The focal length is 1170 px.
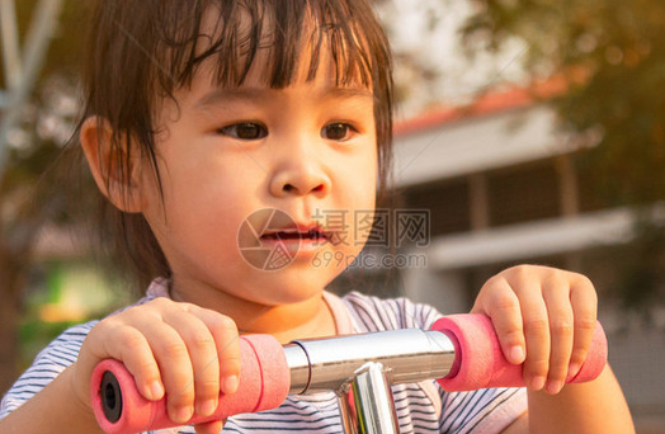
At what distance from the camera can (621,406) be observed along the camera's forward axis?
134 cm

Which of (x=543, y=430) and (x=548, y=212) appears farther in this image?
(x=548, y=212)

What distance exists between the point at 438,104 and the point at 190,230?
106cm

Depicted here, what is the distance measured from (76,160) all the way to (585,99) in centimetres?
712

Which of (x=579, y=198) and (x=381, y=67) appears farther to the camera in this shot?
(x=579, y=198)

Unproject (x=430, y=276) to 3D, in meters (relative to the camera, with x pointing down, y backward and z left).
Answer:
(0.09, -1.69, -0.14)

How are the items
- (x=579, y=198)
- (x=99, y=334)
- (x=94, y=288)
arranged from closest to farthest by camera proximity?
(x=99, y=334), (x=94, y=288), (x=579, y=198)

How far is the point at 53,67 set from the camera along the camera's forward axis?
10.4 metres

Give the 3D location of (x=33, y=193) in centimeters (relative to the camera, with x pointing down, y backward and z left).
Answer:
(-4, -185, 47)

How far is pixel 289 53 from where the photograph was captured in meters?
1.32

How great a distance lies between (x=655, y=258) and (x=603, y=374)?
14956mm

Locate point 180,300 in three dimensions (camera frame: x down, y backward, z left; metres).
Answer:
(0.11, -1.55, 0.20)

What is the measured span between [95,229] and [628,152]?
24.8 feet

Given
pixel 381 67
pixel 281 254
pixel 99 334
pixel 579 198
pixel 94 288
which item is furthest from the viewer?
pixel 579 198

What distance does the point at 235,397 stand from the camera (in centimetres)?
95

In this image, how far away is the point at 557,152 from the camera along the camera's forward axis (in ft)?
32.0

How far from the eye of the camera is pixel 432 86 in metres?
3.89

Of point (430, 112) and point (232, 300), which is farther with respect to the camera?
point (430, 112)

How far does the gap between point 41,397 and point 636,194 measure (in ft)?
34.6

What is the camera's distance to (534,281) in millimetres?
1116

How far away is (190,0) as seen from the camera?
139cm

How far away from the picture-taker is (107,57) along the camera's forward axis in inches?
58.9

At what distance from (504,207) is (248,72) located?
15.1 m
